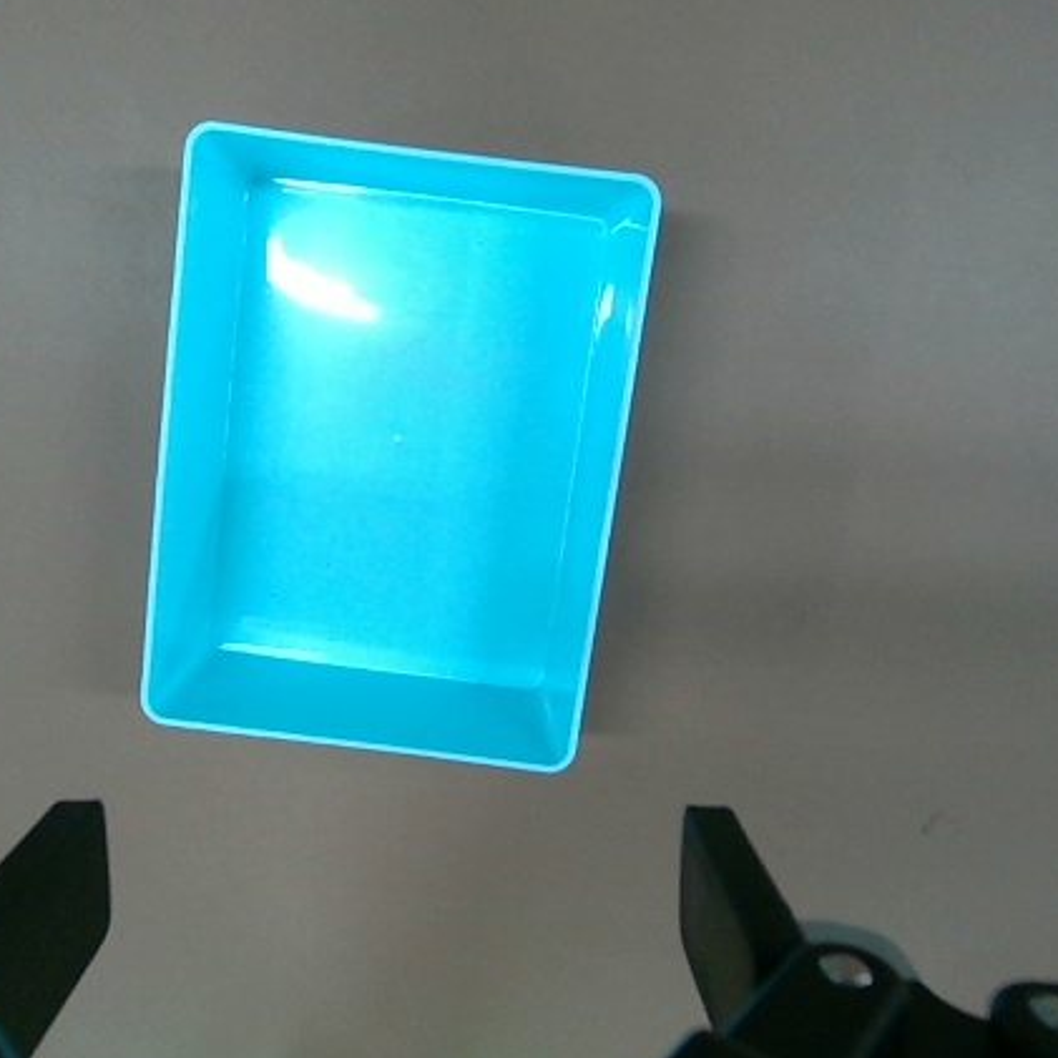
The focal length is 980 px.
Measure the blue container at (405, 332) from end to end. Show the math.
Physical span ~ 32.3 cm
Endpoints: (352, 745), (426, 151)
Apparent span = sqrt((426 - 352)**2 + (745 - 151)**2) = 599 px
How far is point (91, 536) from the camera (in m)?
0.618
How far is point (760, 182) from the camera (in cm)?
58.1
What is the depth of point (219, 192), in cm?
53.0
